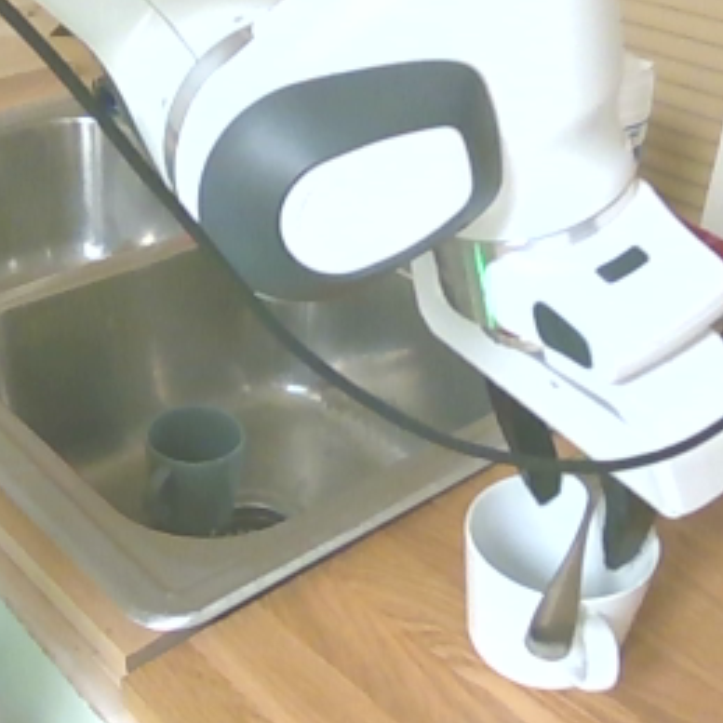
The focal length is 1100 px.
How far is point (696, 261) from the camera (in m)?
0.41
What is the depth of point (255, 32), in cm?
37.9
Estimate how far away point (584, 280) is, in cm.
41.8
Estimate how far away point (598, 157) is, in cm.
40.9
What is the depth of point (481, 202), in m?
0.39
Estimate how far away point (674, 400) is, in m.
0.42
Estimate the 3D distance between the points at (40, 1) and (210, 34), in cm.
7.5
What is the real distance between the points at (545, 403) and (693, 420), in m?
0.09
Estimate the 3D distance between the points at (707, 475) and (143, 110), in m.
0.27
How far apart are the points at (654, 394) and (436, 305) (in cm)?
16.9
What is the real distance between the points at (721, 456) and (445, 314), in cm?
16.9
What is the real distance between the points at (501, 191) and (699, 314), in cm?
8.7
